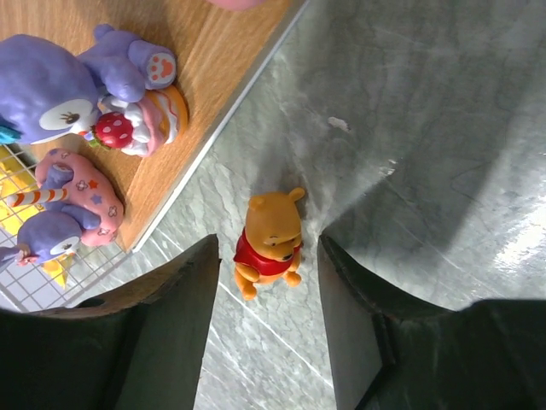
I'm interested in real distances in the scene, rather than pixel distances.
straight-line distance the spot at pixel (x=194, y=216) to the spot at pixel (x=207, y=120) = 8 centimetres.
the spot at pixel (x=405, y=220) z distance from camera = 12 centimetres.
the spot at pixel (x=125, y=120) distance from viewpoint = 11 centimetres.
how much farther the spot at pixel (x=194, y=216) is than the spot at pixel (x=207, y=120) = 7 centimetres.
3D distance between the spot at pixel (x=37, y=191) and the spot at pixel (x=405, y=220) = 18 centimetres.
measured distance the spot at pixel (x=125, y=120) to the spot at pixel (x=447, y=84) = 10 centimetres.
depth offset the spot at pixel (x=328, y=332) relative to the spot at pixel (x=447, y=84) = 3 centimetres.
